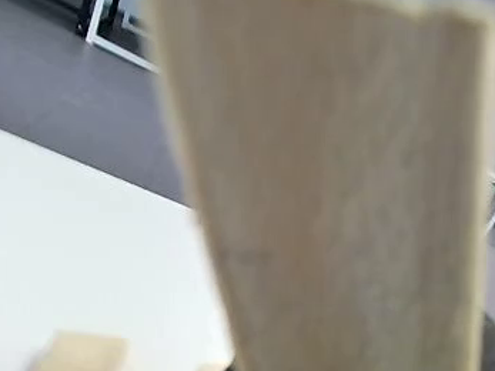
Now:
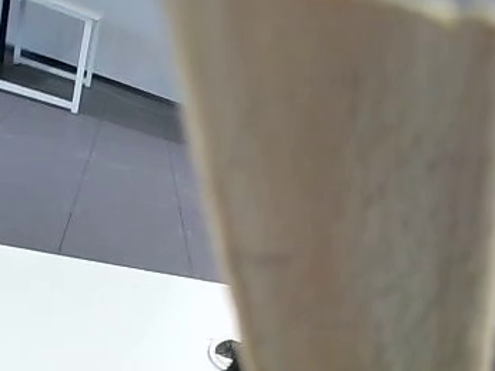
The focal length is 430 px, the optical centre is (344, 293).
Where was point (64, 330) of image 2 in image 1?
[152, 252]
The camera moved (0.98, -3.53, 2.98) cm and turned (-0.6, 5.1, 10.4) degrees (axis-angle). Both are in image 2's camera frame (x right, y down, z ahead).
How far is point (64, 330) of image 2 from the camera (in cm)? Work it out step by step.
In image 1: (152, 252)
Lens distortion: small
With the camera's turn undone = (152, 252) rotated by (0.6, -5.1, -10.4) degrees = (99, 286)
Parallax in y = 286 - 330 = -44 px
Pixels from centre = 286 - 293 = -7 px
Depth = (focal length * move down - pixels from centre * move ahead) / parallax = (430 * (-3.53) - (-7) * 2.98) / (-44) = (-1517.9 - (-20.86)) / (-44) = -1497.04 / (-44) = 34.0 cm
